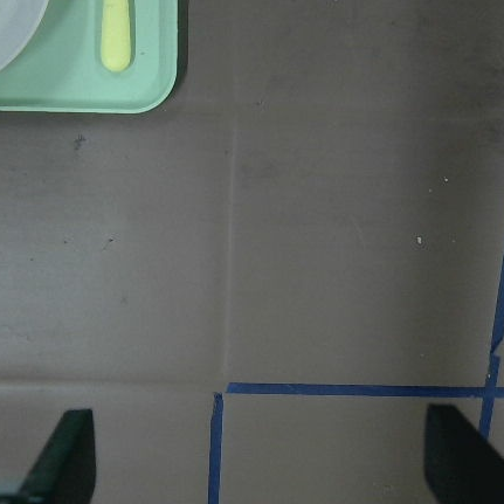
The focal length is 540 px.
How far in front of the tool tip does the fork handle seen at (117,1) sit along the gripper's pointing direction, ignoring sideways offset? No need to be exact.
26 centimeters
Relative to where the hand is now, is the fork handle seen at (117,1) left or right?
left
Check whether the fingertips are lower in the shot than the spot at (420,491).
no
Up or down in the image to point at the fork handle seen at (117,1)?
up
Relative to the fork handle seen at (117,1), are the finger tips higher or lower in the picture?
lower
